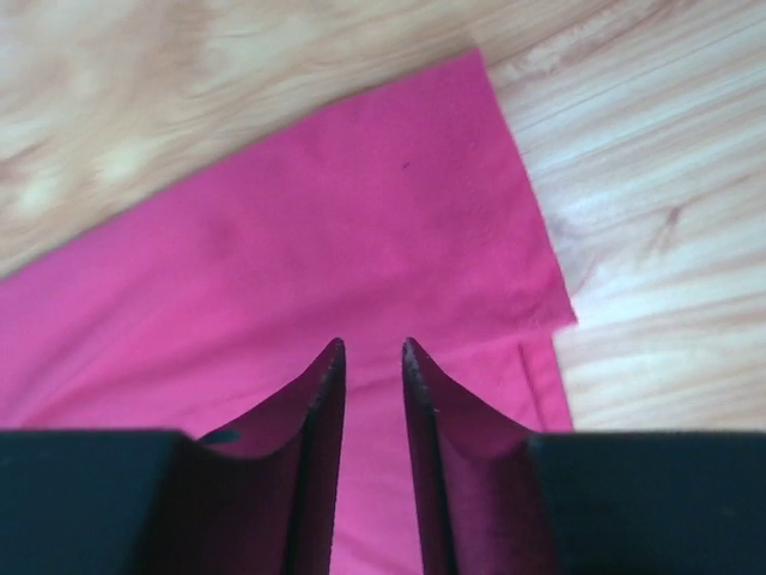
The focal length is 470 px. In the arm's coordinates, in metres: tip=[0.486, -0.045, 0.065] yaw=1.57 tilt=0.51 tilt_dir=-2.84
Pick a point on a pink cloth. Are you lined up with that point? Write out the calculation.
Pink cloth: pixel (378, 222)
Spot straight below the gripper: (394, 291)
Gap right in the picture ≈ -0.007 m
Gap up in the picture ≈ 0.029 m
Picture right, in the arm's axes = (cos(yaw), sin(yaw)) = (cos(1.57), sin(1.57)) = (0.001, 1.000)
Picture up, in the arm's axes = (-sin(yaw), cos(yaw)) = (-1.000, 0.001)
Move = gap right × picture right + gap up × picture up = -0.007 × (0.001, 1.000) + 0.029 × (-1.000, 0.001) = (-0.029, -0.007) m
Goal = tip + move = (0.486, -0.045) + (-0.029, -0.007) = (0.457, -0.052) m
Distance to move = √((-0.029)² + (-0.007)²) = 0.030 m
Lined up (within 0.02 m)? 0.030 ≥ 0.02, so no
